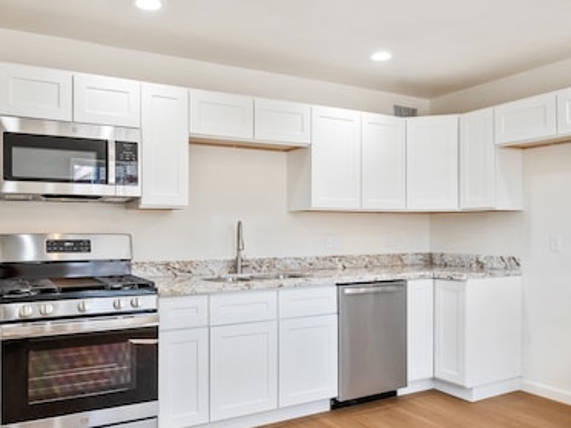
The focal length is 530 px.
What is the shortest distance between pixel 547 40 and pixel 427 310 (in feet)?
6.63

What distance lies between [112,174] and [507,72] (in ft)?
10.2

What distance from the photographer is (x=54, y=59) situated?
3360 mm

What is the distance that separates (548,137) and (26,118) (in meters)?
3.32

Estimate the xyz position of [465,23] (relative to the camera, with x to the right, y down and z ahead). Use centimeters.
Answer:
(107, -113, 325)

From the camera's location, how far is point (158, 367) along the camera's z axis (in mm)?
2959

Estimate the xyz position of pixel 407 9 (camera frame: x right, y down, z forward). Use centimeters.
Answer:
(68, -114, 304)

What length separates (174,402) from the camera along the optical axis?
300cm

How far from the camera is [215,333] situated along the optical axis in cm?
315

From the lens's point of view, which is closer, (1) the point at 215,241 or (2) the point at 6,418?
(2) the point at 6,418

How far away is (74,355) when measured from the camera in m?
2.67

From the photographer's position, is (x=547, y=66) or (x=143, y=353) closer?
(x=143, y=353)

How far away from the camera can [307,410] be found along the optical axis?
355cm

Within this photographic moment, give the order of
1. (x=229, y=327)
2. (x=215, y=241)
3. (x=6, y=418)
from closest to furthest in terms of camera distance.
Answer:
(x=6, y=418)
(x=229, y=327)
(x=215, y=241)

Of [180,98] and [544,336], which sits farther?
[544,336]

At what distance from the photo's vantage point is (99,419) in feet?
8.93

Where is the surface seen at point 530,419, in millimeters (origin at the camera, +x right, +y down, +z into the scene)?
(1630, 1375, 3524)

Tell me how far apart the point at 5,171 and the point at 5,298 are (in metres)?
0.71

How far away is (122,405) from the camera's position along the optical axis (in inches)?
110

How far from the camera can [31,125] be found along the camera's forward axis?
2.89 metres

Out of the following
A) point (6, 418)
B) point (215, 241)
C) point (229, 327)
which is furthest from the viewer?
point (215, 241)

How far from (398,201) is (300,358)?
1551mm

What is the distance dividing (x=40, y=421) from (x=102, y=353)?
0.43 metres
